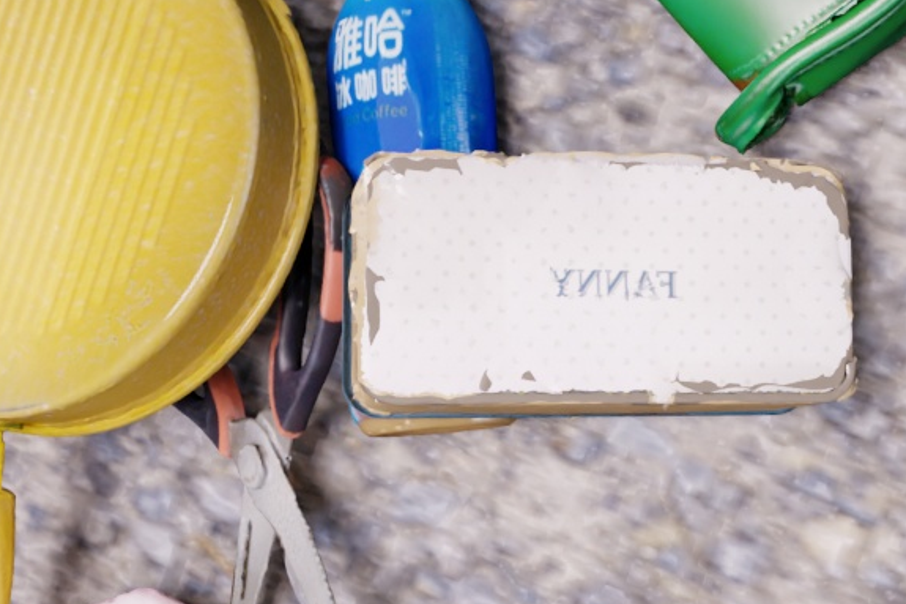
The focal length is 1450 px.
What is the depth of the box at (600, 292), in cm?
48.9
